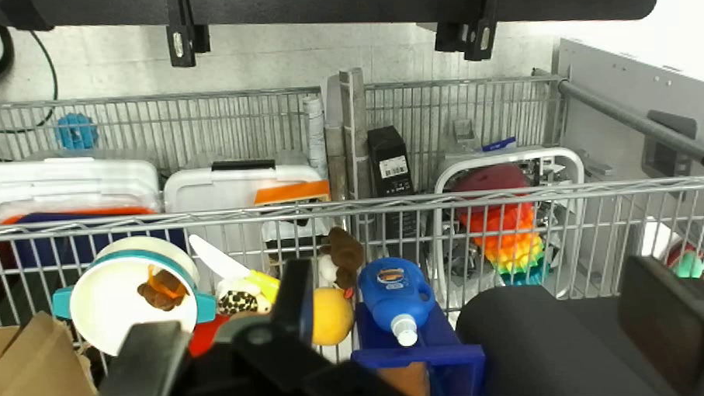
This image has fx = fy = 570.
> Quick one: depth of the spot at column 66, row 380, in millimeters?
644 mm from the camera.
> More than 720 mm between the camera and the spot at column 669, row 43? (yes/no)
Yes
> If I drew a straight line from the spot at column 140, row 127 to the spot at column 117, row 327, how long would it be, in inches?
27.8 in
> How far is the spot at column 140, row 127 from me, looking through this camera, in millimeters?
It's about 1228 mm away.
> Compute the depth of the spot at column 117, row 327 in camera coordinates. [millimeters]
About 615 mm.
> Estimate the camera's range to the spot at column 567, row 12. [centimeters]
Somewhere near 53.5 cm.
